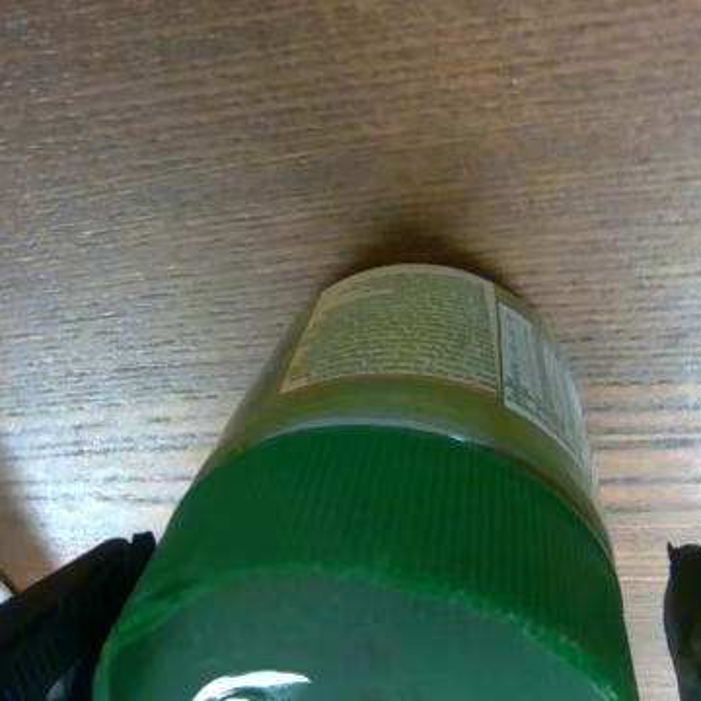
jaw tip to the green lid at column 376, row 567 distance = 3.1 cm
